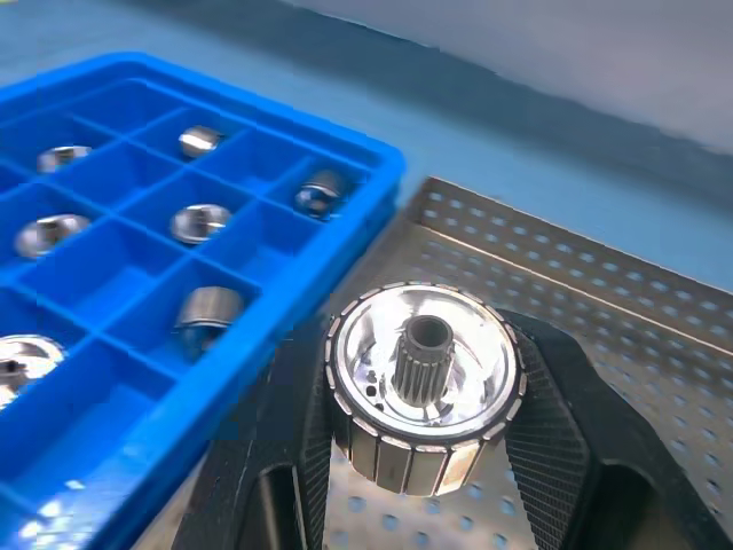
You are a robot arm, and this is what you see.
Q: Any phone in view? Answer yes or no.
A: No
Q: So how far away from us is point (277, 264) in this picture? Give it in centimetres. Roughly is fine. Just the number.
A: 28
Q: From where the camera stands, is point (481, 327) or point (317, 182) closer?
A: point (481, 327)
